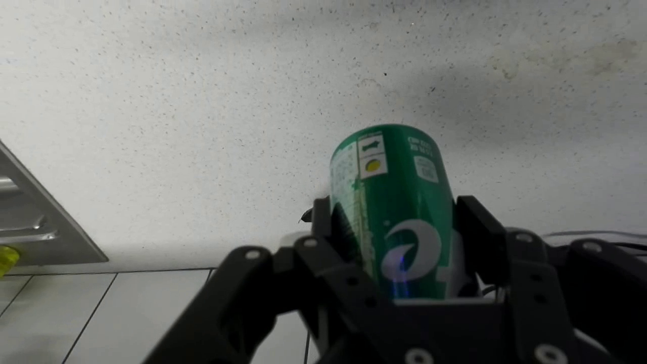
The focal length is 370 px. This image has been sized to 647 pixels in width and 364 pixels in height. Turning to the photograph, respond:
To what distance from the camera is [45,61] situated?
42.9 centimetres

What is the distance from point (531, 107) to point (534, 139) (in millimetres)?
47

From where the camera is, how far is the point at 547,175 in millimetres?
474

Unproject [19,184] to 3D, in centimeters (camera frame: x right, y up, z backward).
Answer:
(-48.0, -1.0, -57.7)

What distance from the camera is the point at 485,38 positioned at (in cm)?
36.7

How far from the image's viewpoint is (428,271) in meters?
0.130

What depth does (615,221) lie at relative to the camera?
0.517 meters

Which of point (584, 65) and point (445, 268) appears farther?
point (584, 65)

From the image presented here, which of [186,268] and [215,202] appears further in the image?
[186,268]

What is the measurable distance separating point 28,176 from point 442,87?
2.007 feet

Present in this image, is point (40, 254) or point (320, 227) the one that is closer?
point (320, 227)

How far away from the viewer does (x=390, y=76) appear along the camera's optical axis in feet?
1.323

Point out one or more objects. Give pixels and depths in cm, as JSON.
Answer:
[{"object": "can", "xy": [404, 202], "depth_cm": 14.1}]

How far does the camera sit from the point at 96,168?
54.0cm

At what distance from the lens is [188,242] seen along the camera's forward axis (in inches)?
25.21

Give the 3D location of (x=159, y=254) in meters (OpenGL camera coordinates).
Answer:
(-0.305, -0.140, -0.672)

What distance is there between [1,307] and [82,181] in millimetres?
383

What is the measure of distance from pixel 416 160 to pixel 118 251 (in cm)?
68.8
